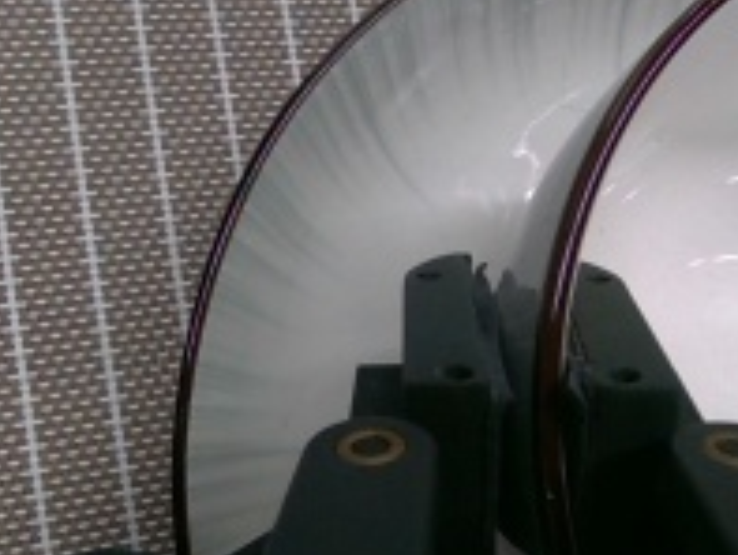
Between the point at x=402, y=459 and the point at x=170, y=144, the more distant from the lens is the point at x=170, y=144.
Measured point to point, the point at x=402, y=459 and the point at x=395, y=335 are 6.3 cm apart.
The distance between the lens and the point at x=395, y=335 is 13.6 cm.
In camera coordinates, the point at x=88, y=376 has a depth of 13.4 cm.
The straight-line distance between the point at x=732, y=511 and the point at x=170, y=144 is 11.1 cm.
The point at x=222, y=174 and the point at x=88, y=376 are 4.1 cm apart.
From the viewpoint of this photo, the point at x=488, y=163 is 14.3 cm away.
